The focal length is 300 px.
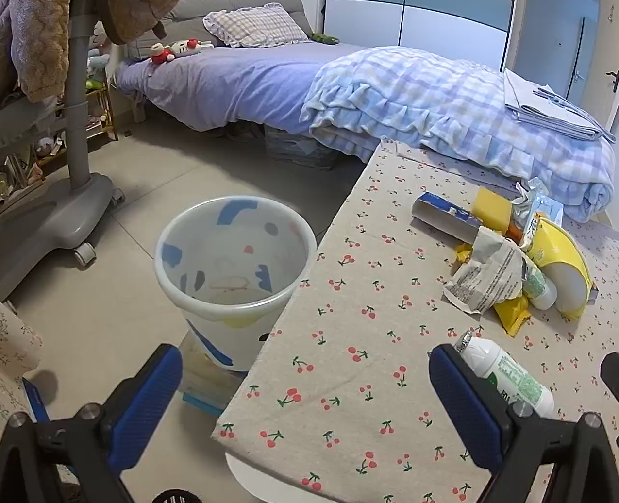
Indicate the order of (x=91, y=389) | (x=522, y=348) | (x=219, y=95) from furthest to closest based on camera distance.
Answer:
(x=219, y=95), (x=91, y=389), (x=522, y=348)

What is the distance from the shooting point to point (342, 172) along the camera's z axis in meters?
1.085

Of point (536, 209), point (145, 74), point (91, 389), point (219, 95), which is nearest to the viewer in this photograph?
point (536, 209)

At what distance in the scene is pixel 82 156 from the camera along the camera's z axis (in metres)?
0.700

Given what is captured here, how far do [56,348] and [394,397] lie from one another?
0.721m

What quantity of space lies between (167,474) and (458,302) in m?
0.518

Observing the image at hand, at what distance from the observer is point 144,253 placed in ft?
2.379

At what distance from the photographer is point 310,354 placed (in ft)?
0.762

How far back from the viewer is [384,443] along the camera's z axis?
0.586 feet

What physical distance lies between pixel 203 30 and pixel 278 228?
5.297 ft

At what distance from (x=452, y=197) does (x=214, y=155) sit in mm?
987

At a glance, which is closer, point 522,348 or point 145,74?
point 522,348

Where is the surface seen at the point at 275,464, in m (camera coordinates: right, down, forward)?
(-0.022, 0.142, 0.162)

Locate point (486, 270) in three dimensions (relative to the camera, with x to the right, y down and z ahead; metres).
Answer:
(0.186, 0.018, 0.275)

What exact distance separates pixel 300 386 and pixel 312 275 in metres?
0.117

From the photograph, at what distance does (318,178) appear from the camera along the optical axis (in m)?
1.037

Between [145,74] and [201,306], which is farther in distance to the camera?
[145,74]

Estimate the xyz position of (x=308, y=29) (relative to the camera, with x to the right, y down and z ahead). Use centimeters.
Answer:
(0.0, -179.0, 192.7)

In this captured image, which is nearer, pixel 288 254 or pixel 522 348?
pixel 522 348

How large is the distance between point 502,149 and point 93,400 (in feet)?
2.993

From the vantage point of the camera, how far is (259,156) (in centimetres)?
113.6

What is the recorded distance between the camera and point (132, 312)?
1.927 ft

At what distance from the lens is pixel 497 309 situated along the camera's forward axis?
0.266 metres
